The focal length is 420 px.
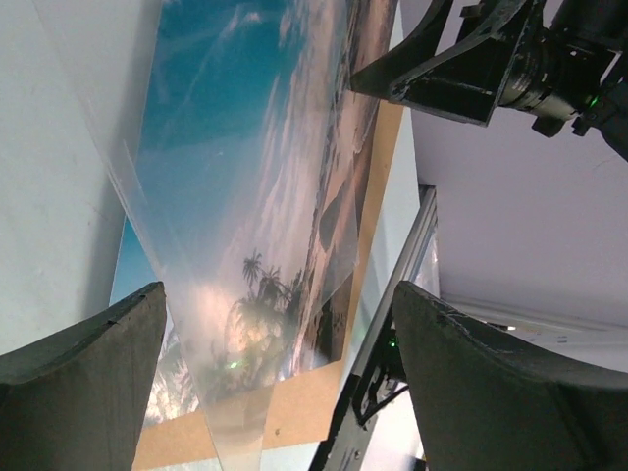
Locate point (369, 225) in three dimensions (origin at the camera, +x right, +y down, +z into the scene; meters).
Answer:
(0.061, -0.011, 0.477)

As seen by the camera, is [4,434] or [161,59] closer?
[4,434]

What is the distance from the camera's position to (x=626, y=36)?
35.5 centimetres

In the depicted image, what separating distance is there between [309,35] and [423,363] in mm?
271

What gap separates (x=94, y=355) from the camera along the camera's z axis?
88mm

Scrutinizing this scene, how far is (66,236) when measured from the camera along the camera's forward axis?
6.55 inches

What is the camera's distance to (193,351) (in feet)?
0.787

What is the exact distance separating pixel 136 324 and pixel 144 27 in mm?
143

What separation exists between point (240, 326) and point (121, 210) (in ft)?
0.402

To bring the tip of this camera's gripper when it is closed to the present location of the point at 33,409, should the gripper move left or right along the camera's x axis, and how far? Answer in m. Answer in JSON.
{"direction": "left", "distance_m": 0.034}

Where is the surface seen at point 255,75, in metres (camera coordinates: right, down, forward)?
(-0.037, -0.100, 0.262)

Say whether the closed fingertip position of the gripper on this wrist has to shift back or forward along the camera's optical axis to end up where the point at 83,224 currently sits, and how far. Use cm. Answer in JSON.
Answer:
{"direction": "forward", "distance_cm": 2.4}

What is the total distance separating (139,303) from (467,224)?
2.447 feet

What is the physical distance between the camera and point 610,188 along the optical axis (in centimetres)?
63.9

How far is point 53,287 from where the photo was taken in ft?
0.537

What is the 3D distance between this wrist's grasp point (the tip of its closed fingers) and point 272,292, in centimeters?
16.4

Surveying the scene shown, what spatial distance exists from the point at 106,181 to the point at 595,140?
64.4 cm

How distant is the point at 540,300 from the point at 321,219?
656 millimetres

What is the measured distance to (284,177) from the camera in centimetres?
30.7

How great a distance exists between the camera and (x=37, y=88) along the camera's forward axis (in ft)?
0.490

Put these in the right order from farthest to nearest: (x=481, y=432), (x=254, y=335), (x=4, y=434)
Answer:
(x=254, y=335) > (x=481, y=432) > (x=4, y=434)

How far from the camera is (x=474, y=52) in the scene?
31.7 cm

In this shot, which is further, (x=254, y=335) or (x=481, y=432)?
(x=254, y=335)

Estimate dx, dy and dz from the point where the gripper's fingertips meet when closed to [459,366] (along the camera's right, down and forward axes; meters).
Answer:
(0.044, 0.010, -0.053)

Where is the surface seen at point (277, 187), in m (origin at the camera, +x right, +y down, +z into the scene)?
(-0.027, -0.034, 0.299)

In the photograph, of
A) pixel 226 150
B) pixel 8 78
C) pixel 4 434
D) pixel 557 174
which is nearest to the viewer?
pixel 4 434
